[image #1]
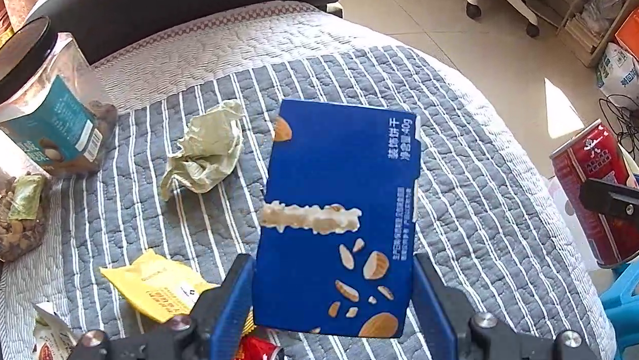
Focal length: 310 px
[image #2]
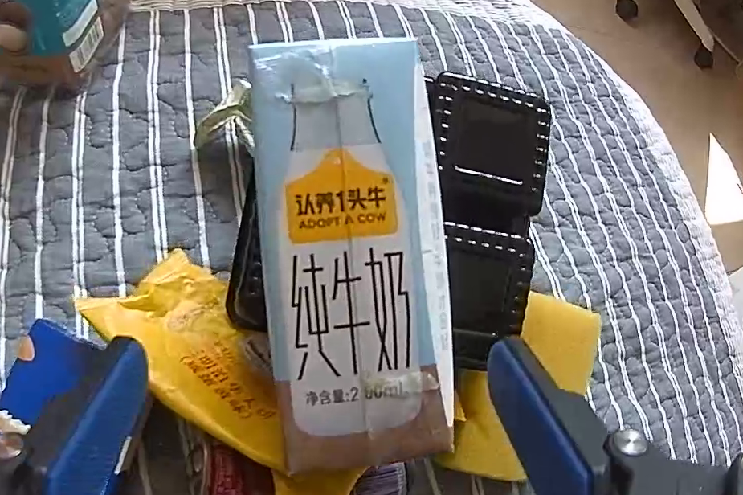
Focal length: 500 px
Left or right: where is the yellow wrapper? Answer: Left
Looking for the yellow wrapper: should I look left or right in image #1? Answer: Left
